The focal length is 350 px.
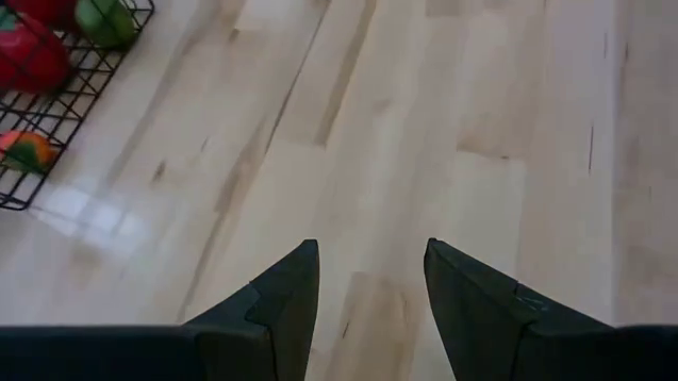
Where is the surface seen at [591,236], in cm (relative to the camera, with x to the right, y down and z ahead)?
(13.9, 2.6, 18.7)

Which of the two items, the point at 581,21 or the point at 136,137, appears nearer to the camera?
the point at 581,21

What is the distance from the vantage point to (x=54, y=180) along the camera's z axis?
0.292 meters

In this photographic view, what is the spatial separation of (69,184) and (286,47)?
0.216 metres

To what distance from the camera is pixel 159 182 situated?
26.8 cm

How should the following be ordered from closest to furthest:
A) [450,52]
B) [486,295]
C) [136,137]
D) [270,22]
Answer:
[486,295]
[450,52]
[136,137]
[270,22]

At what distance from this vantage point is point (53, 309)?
0.239 meters

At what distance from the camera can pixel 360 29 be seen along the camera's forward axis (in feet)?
0.955

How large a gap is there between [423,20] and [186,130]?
213 mm

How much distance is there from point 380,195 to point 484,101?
0.099 metres

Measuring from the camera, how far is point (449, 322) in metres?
0.086

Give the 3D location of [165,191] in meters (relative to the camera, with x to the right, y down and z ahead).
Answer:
(-0.132, 0.001, 0.262)

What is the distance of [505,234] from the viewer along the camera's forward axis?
197 mm

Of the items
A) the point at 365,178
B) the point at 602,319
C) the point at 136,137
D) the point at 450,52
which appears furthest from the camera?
the point at 136,137

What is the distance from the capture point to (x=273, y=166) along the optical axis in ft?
0.825

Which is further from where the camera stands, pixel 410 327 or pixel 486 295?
pixel 410 327

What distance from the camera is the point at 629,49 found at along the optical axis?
9.06 inches

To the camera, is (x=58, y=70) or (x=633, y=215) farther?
(x=58, y=70)

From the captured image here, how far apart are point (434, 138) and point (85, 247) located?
0.874ft

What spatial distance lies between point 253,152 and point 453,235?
6.06 inches

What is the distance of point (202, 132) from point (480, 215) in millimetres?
218

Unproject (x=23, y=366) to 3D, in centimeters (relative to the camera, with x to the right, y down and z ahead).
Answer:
(-3.3, 1.9, 3.6)

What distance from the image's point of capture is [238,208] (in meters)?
0.242
